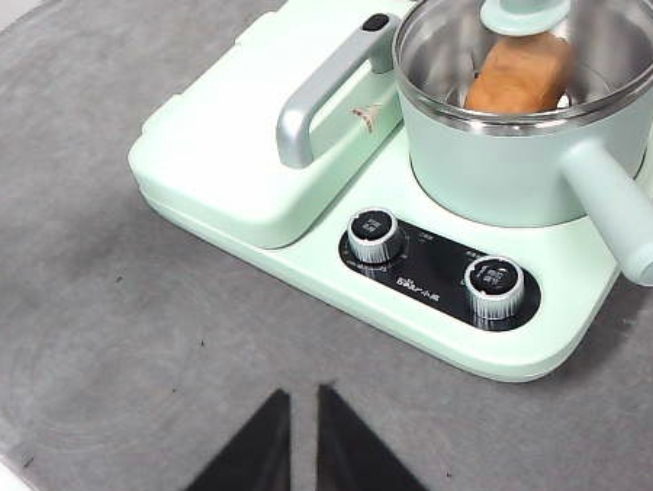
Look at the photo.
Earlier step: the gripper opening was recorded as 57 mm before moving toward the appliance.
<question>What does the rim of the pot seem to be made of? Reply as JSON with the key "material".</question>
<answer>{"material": "metal"}</answer>
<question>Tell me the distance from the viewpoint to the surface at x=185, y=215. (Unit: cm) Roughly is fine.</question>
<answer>49</answer>
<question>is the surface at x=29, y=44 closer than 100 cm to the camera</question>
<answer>yes</answer>
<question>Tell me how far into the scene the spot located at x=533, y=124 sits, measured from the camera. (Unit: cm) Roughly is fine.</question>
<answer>36</answer>
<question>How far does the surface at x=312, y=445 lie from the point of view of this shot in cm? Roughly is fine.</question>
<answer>41</answer>
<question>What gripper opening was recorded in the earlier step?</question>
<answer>57 mm</answer>
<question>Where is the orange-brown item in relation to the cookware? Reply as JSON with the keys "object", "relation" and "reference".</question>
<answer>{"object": "orange-brown item", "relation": "in", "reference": "pot"}</answer>
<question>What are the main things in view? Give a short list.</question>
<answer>green appliance, pot, orange-brown item, two knobs, gripper fingers, grey table</answer>
